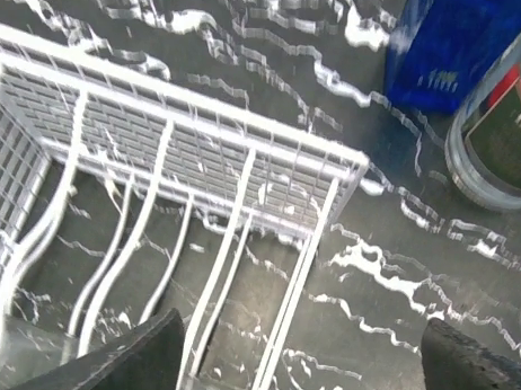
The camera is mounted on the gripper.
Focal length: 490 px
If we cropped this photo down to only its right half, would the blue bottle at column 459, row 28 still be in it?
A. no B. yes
B. yes
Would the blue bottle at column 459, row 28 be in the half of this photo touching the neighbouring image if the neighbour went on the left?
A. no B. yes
A. no
